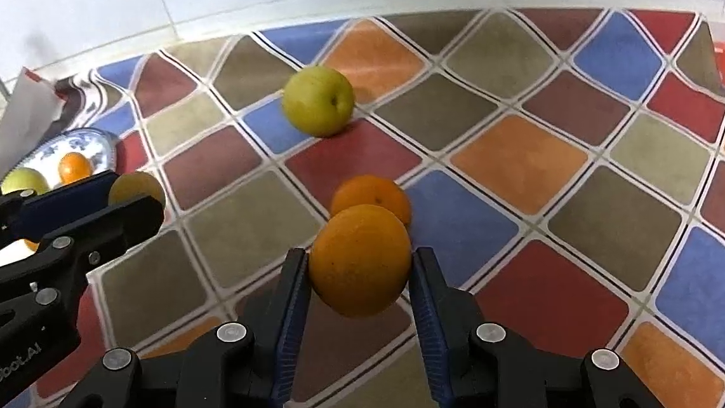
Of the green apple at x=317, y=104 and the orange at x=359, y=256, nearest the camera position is the orange.
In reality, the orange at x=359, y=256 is 3 cm wide.
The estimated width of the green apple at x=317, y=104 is 5 cm.
